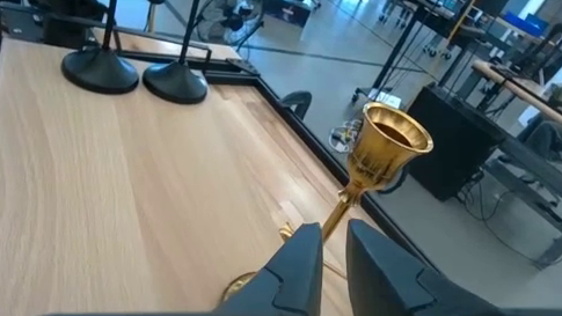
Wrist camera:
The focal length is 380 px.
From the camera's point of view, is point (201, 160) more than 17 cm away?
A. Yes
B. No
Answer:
A. Yes
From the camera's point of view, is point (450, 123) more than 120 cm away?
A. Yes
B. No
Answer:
A. Yes
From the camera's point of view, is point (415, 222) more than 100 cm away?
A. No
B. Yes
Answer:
B. Yes
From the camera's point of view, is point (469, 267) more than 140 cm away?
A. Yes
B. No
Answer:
A. Yes
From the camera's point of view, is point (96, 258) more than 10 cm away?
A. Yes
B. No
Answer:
A. Yes
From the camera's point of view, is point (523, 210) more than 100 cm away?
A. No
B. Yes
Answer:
B. Yes
